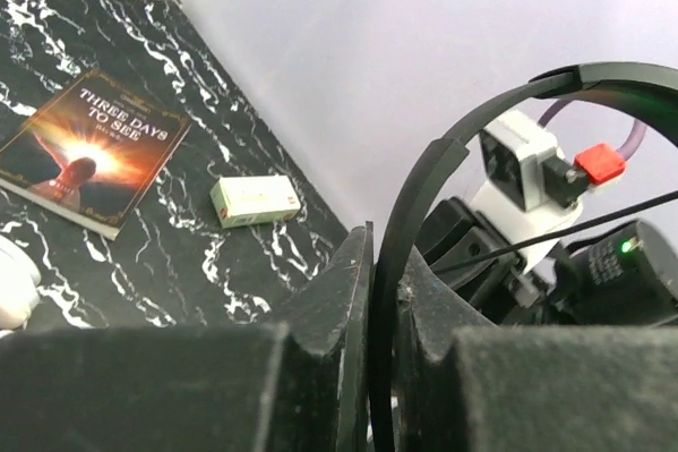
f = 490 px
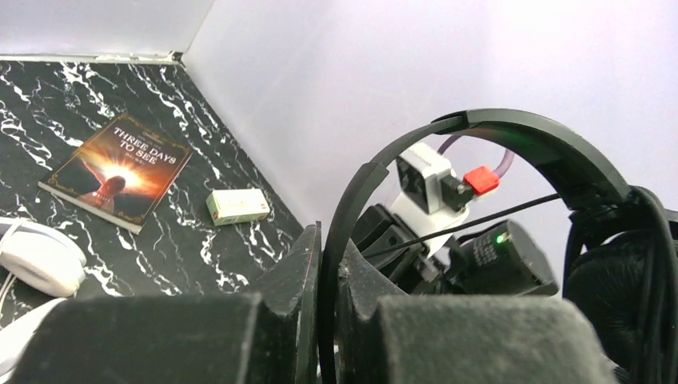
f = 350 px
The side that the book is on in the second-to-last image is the left.
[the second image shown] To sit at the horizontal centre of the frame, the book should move right.
